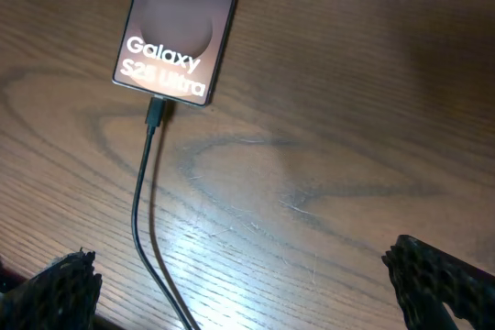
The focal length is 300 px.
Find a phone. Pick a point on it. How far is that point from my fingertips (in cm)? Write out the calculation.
Where the fingertips would meet: at (231, 272), depth ≈ 9.5 cm
Phone: at (176, 28), depth ≈ 25.2 cm
Ahead = object depth − fingertip depth = 25.2 − 9.5 = 15.7 cm
Right of the fingertips ≈ -4.7 cm
Down from the fingertips ≈ -14.9 cm
Total distance = √(ahead² + right² + down²) = √(15.7² + (-4.7)² + (-14.9)²) = 22.1 cm
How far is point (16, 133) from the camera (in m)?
0.282
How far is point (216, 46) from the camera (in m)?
0.246
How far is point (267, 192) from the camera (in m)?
0.237
